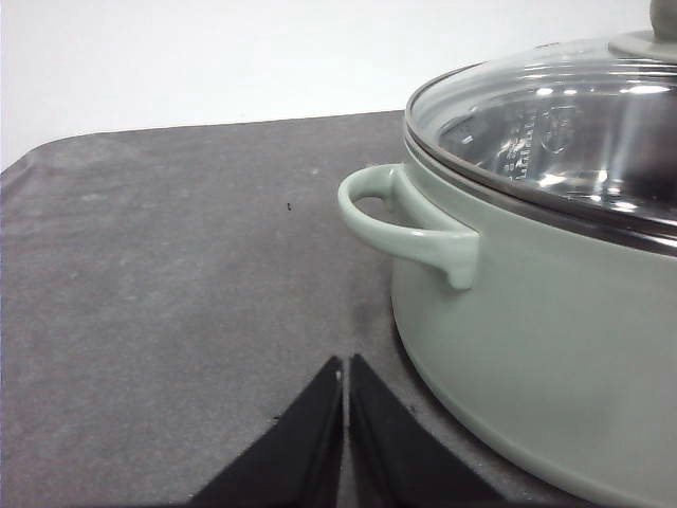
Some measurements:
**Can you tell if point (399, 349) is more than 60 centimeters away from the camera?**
No.

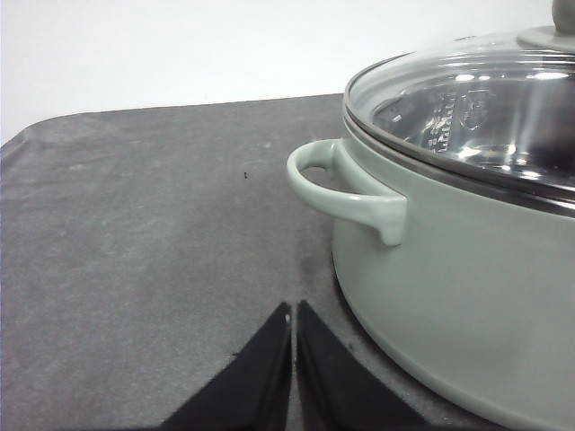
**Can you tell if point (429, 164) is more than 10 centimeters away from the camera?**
Yes.

